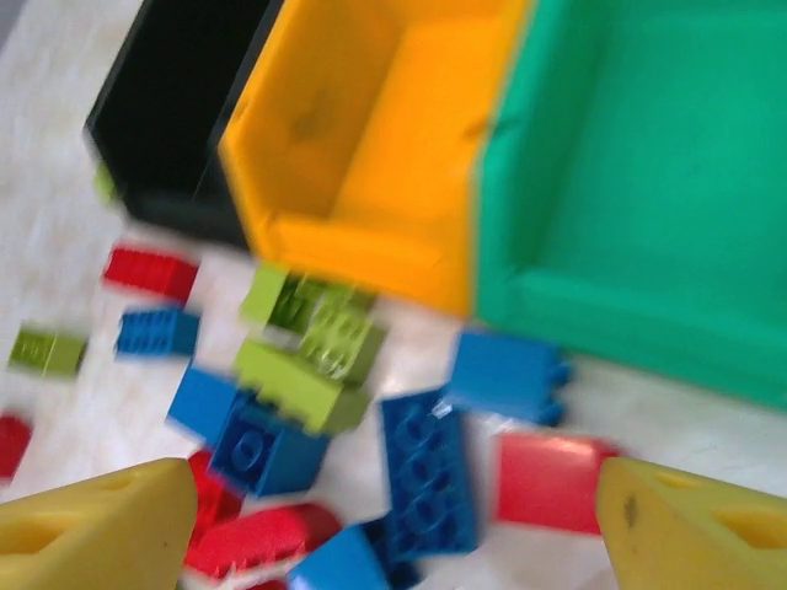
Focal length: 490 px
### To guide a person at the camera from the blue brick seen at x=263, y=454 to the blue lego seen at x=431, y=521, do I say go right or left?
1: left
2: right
2

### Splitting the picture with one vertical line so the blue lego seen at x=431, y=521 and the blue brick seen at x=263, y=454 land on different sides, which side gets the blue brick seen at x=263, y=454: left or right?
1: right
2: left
2

